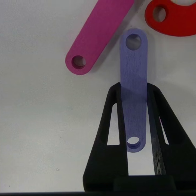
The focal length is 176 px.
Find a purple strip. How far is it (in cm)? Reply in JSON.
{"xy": [133, 70], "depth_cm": 11.2}
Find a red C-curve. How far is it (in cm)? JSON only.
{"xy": [188, 19], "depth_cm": 11.3}
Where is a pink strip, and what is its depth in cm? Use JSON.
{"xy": [98, 32], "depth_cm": 11.0}
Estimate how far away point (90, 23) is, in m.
0.108
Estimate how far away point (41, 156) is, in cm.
14.9
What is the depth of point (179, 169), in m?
0.068
